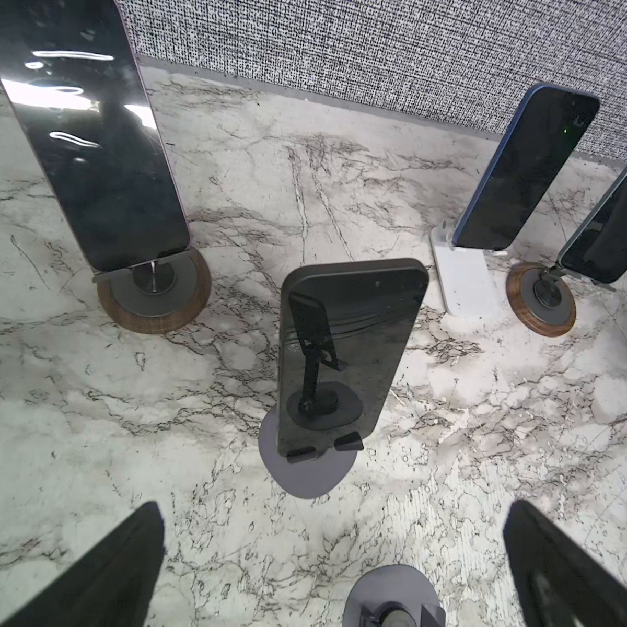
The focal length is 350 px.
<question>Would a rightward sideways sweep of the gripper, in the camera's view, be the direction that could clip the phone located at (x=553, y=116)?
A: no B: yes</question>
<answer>B</answer>
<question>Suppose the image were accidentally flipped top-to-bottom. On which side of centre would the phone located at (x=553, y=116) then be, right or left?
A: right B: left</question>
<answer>A</answer>
